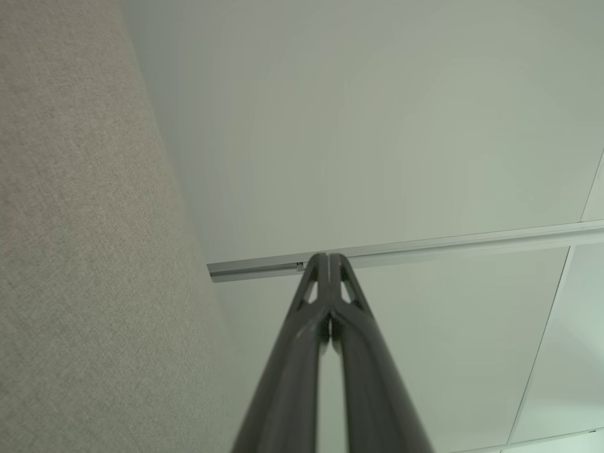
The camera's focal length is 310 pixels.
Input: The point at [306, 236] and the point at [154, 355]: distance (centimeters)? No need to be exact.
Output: Looks like 50 centimeters.
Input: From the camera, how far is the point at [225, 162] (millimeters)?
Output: Its depth is about 685 millimeters.
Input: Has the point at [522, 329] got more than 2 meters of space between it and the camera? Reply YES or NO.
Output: NO.
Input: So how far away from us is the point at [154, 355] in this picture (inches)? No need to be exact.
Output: About 11 inches.
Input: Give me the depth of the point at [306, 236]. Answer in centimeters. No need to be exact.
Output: Looks like 75 centimeters.
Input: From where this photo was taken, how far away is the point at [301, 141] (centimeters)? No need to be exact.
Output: Around 65 centimeters.
